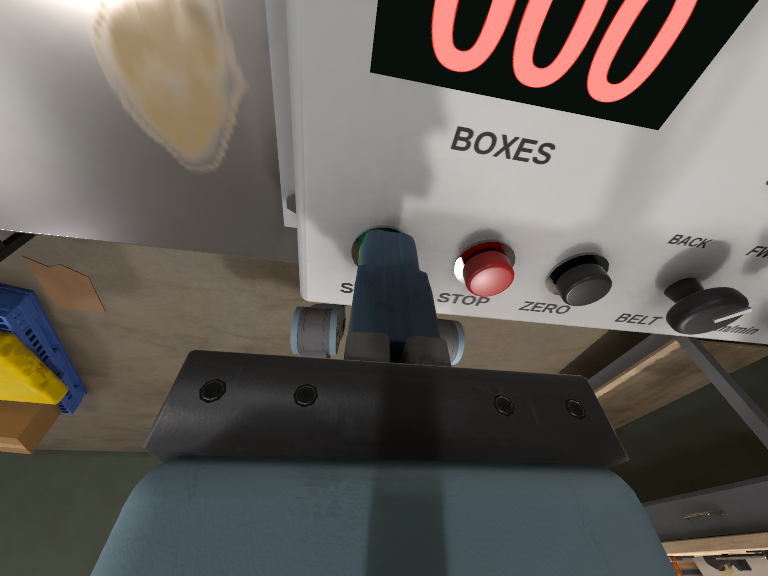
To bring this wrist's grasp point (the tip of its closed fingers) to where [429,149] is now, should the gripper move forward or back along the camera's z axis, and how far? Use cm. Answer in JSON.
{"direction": "back", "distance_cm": 2.6}

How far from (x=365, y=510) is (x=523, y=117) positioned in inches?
4.59

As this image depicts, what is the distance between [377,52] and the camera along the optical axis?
8.5cm

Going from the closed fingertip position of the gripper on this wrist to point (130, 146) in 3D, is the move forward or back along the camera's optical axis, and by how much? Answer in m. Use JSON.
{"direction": "forward", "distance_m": 0.028}

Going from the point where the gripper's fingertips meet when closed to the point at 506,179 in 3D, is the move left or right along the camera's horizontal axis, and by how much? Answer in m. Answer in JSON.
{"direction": "right", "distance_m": 0.048}

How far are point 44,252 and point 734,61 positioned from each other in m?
1.783

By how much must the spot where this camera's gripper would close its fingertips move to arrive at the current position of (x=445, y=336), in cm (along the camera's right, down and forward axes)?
(16.9, 14.2, 67.7)

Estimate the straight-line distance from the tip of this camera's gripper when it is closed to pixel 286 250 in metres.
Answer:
0.108

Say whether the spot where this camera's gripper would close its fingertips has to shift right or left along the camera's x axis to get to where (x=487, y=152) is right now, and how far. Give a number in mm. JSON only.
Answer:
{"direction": "right", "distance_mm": 38}

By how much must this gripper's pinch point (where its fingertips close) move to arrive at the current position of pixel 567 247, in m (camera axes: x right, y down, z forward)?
(0.086, -0.009, 0.008)

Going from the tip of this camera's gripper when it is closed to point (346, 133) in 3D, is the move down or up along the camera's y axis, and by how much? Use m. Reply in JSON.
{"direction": "up", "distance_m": 0.043}

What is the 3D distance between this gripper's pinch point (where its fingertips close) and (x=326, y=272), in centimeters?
3.2

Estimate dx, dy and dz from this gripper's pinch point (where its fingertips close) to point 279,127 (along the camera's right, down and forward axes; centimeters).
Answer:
(-5.3, -7.2, 2.0)

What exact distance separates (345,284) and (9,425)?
2.484 metres

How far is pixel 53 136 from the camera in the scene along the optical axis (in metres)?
0.155

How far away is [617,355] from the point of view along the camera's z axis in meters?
1.810

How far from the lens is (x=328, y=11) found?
0.258ft

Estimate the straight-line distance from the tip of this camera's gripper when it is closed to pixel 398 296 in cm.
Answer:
4.0

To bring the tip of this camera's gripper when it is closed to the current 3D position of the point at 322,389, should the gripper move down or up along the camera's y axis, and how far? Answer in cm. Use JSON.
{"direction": "down", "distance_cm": 3.1}

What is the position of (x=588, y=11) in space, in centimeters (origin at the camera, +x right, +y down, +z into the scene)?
(5.5, -7.4, 7.9)
